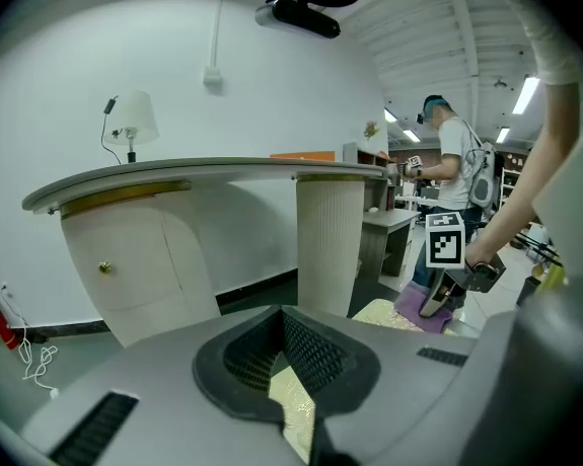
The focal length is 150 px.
Please tell me the depth of point 262,232 as seen from the camera. (Unit: centimetres)
Answer:
95.5 cm or so.
What distance is point 343,138 from the camera at in centimetres?
Answer:
I'd say 116.0 cm.
Who's farther from the camera here, point 248,196 or point 374,235?
Answer:
It would be point 374,235.
Which of point 186,335 and point 138,254 is at the front, depth-wise?
Answer:
Point 186,335, I think.
In this picture, how far from the camera is point 163,191 in centimetres?
Answer:
I'd say 27.0 cm.
